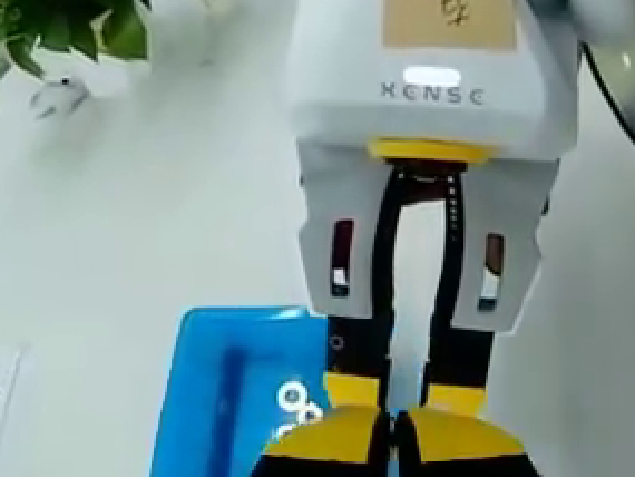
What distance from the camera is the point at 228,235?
40.0 cm

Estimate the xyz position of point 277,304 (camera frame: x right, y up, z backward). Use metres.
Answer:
(-0.030, -0.048, -0.345)

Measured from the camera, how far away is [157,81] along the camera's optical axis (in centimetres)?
61.5

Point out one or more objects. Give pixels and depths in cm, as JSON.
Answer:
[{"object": "container", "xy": [215, 429], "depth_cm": 29.0}]

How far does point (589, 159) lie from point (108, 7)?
54.9cm

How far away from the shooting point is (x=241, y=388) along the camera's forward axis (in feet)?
1.011

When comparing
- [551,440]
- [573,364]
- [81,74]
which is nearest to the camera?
[551,440]

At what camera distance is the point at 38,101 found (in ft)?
2.170

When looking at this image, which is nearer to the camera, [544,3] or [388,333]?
[544,3]

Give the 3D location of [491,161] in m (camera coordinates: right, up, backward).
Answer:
(0.054, 0.024, -0.139)

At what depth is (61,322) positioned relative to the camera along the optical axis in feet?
1.297

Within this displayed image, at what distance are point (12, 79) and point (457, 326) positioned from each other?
3.705 ft

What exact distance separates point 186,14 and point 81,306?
0.574 metres

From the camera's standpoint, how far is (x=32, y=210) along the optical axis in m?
0.521

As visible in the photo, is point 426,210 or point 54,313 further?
point 54,313

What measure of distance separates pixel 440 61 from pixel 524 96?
0.018 metres

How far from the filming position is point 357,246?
0.522 ft

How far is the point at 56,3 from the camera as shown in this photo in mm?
440
